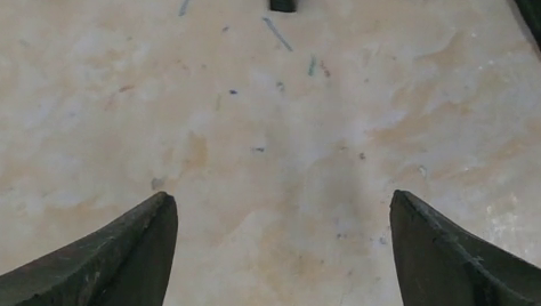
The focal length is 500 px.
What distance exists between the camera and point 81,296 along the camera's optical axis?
0.267ft

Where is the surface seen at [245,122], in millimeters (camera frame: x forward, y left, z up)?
(262, 13, 16)

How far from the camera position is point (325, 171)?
0.252 meters

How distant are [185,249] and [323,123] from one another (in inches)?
3.86

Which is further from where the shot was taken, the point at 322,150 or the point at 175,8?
the point at 175,8

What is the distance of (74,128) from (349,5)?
0.167 meters

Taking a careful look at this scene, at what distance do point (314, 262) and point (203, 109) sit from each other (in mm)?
99

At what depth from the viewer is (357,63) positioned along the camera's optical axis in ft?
0.826

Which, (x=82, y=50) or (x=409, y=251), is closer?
(x=409, y=251)

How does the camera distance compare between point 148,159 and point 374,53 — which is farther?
point 148,159

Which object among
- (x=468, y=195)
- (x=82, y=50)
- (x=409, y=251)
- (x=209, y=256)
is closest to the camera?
(x=409, y=251)

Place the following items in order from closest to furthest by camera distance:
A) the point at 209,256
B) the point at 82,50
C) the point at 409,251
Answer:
the point at 409,251
the point at 209,256
the point at 82,50

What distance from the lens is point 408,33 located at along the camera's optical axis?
24.7 cm

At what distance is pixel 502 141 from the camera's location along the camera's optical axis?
0.768 feet

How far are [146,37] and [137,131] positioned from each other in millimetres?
54

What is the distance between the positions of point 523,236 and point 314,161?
0.350 feet

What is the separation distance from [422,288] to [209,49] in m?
0.193

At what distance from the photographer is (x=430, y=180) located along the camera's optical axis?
0.240 meters

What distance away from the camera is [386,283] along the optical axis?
241 mm

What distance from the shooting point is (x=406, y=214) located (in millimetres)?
127

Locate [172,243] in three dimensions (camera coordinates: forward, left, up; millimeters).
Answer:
(138, 27, -25)

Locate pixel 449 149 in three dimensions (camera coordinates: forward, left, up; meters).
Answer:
(0.239, -0.088, 0.002)

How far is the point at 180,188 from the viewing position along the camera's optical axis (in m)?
0.268
